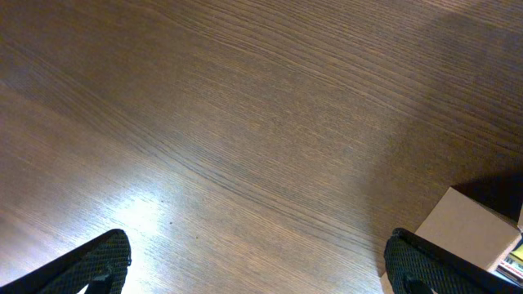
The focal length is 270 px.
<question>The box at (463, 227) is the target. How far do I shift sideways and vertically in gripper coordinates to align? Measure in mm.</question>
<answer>right by 176 millimetres; down by 91 millimetres</answer>
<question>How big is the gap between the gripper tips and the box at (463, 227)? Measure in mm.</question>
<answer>224 millimetres</answer>
